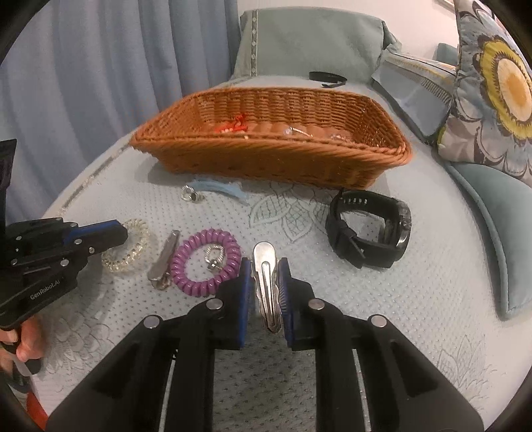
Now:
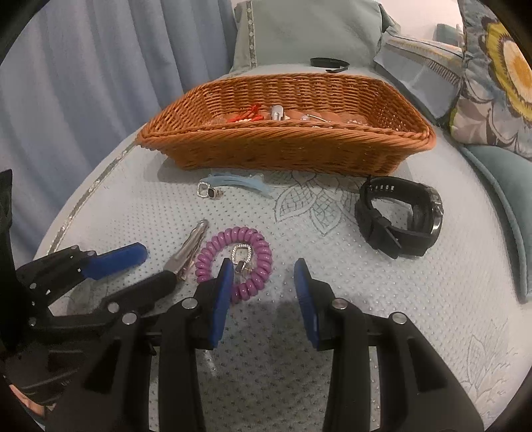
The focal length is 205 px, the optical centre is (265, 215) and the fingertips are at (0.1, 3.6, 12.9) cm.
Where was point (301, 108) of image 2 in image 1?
[288, 121]
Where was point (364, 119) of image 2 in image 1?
[349, 135]
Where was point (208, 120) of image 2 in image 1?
[200, 127]
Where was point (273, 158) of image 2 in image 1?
[253, 168]
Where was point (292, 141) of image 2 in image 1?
[270, 153]
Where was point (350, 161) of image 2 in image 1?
[326, 174]
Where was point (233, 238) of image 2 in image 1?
[208, 239]
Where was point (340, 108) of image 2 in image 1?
[327, 123]
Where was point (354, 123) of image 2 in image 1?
[335, 138]
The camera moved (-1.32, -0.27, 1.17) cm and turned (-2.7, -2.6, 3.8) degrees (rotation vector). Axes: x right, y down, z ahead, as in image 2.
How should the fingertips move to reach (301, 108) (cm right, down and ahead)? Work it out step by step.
In image 1: (288, 121)
Lens distortion: too large to triangulate
Estimated depth ≈ 26.6 cm
Right of the camera ≈ 5.2 cm
Down from the camera ≈ -15.5 cm
From the fingertips = (right, down, depth) − fingertips = (5.2, -15.5, 26.6) − (0.1, 3.6, 12.9) = (5.1, -19.1, 13.7) cm
If I closed now, would that point be between the fingertips? no
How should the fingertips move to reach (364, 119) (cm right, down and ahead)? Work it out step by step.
In image 1: (349, 135)
Lens distortion: too large to triangulate
Estimated depth ≈ 23.6 cm
Right of the camera ≈ 13.7 cm
Down from the camera ≈ -13.2 cm
From the fingertips = (right, down, depth) − fingertips = (13.7, -13.2, 23.6) − (0.1, 3.6, 12.9) = (13.6, -16.8, 10.7) cm
If I closed now, would that point be between the fingertips? no
